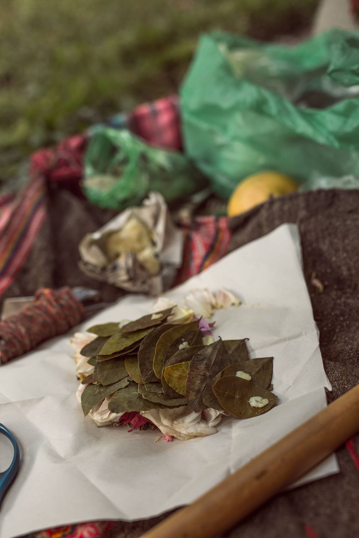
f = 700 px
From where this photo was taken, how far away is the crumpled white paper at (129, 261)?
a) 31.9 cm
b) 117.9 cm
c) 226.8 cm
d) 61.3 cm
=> d
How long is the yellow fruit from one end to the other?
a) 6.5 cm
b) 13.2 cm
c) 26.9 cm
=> a
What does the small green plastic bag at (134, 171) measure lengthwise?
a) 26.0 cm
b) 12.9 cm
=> b
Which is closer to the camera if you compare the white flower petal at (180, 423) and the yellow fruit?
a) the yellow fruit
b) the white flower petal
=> b
